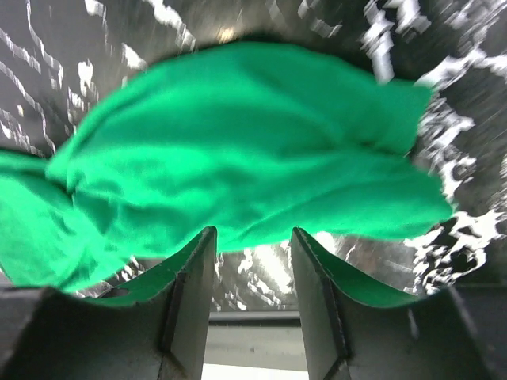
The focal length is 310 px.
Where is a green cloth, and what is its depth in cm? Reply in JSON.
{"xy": [254, 140], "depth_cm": 15.8}
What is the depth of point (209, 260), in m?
0.128
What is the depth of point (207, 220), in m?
0.181
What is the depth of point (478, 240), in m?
0.220
